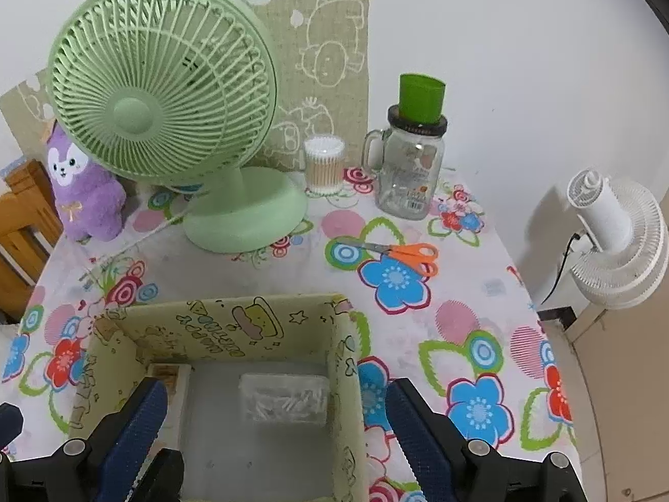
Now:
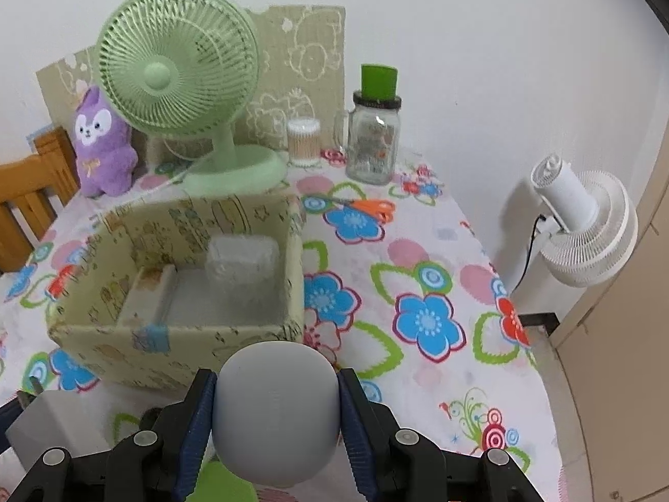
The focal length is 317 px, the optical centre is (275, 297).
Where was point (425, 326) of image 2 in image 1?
[476, 419]
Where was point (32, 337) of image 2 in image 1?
[40, 434]
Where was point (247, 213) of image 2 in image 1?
[280, 319]
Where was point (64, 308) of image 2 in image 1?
hidden
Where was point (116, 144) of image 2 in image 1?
[97, 182]
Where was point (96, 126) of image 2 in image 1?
[71, 162]
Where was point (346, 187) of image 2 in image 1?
[379, 225]
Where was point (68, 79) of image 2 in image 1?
[33, 104]
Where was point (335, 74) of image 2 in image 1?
[357, 78]
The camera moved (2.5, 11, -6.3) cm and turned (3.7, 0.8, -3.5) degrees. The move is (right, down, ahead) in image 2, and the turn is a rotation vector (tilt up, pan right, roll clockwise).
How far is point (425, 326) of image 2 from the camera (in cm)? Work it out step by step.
Match in image 1: (476, 419)
Lens distortion: too large to triangulate
Estimated depth ~ 29.0 cm
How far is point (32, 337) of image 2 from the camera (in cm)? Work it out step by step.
Match in image 1: (40, 434)
Lens distortion: too large to triangulate
Estimated depth ~ 31.5 cm
